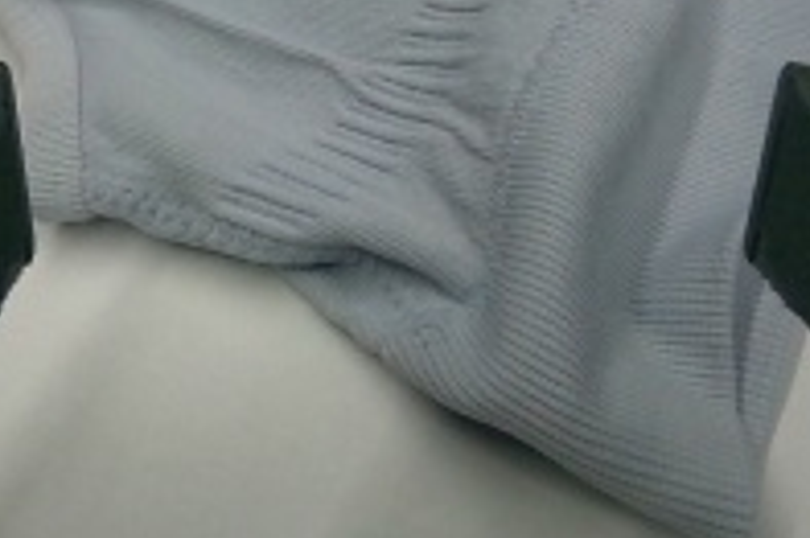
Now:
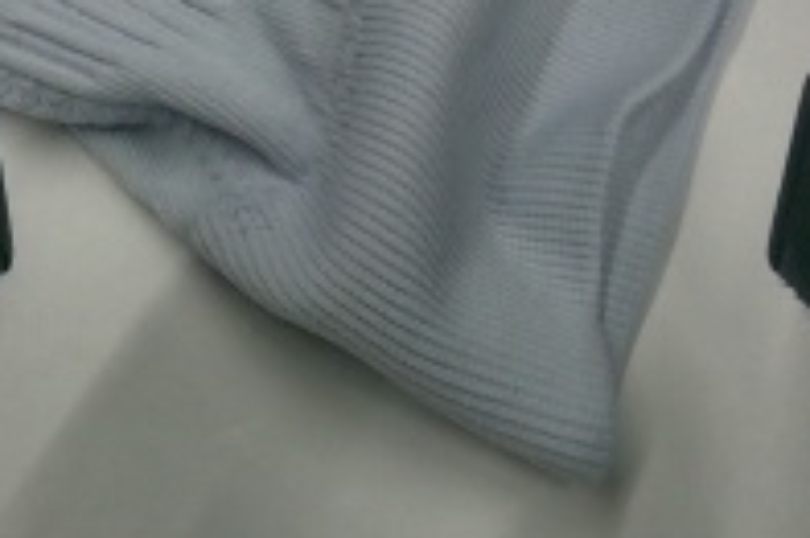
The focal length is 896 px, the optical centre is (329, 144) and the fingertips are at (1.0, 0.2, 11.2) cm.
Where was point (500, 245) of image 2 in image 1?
[643, 349]
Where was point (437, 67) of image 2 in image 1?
[575, 203]
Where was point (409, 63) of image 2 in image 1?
[551, 200]
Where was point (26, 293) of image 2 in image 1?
[250, 404]
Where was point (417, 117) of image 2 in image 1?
[561, 243]
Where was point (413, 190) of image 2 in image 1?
[562, 303]
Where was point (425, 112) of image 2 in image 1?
[568, 239]
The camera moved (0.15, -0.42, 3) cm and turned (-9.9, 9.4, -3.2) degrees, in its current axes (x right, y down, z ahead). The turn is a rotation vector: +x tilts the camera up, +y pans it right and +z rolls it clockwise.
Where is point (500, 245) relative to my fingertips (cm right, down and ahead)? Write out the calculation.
In image 1: (643, 349)
Lens distortion: small
Corrected for the turn = (643, 349) rotated by (9.9, -9.4, 3.2) degrees = (473, 198)
Disparity in y = 198 - 245 = -47 px
Pixels from centre = 198 - 144 = 54 px
Depth = (focal length * move down - pixels from centre * move ahead) / disparity = (896 * (-0.42) - 54 * 3) / (-47) = (-376.32 - 162) / (-47) = -538.32 / (-47) = 11.5 cm
Right of the camera = (x - centre x) * depth / focal length = (500 - 329) * 11.5 / 896 = 2.2 cm
Down from the camera = (y - centre y) * depth / focal length = (245 - 144) * 11.5 / 896 = 1.3 cm
Offset = (right, down, depth) - fingertips = (2.2, 1.3, 11.5) - (1.0, 0.2, 11.2) = (1.2, 1.1, 0.3) cm
Between the fingers? maybe
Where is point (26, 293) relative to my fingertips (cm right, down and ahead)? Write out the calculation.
In image 1: (250, 404)
Lens distortion: small
Corrected for the turn = (250, 404) rotated by (9.9, -9.4, 3.2) degrees = (93, 239)
Disparity in x = 93 - 26 = 67 px
Pixels from centre = 93 - 329 = -236 px
Depth = (focal length * move right - pixels from centre * move ahead) / disparity = (896 * 0.15 - (-236) * 3) / 67 = (134.4 - (-708)) / 67 = 842.4 / 67 = 12.6 cm
Right of the camera = (x - centre x) * depth / focal length = (26 - 329) * 12.6 / 896 = -4.3 cm
Down from the camera = (y - centre y) * depth / focal length = (293 - 144) * 12.6 / 896 = 2.1 cm
Offset = (right, down, depth) - fingertips = (-4.3, 2.1, 12.6) - (1.0, 0.2, 11.2) = (-5.3, 1.9, 1.4) cm
Between the fingers? no
